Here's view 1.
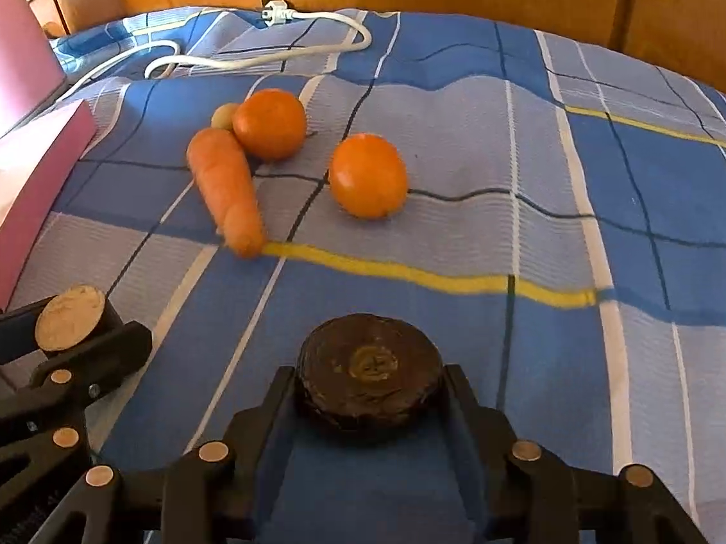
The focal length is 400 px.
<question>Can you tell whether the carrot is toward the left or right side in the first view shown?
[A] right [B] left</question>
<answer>B</answer>
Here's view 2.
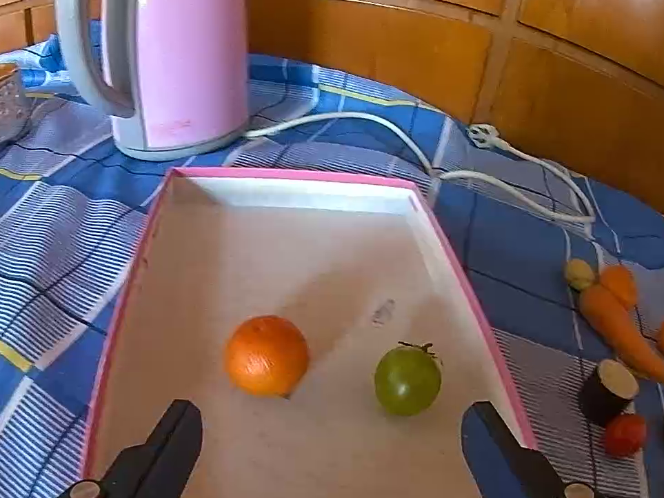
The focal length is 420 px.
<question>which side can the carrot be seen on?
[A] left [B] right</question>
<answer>B</answer>
